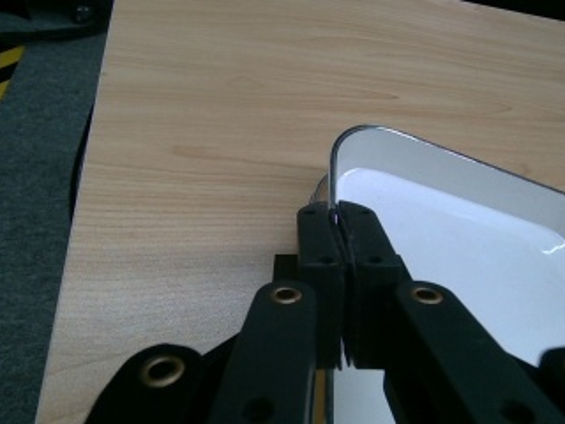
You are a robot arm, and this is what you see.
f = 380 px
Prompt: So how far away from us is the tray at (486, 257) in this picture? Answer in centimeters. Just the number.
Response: 18.3

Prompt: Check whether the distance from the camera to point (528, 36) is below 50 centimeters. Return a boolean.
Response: True

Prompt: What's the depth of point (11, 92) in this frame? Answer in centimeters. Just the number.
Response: 102.4

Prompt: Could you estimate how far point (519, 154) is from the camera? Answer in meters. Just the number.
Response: 0.247

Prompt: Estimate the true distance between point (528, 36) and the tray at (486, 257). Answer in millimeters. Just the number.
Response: 315

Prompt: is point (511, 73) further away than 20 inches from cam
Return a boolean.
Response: False

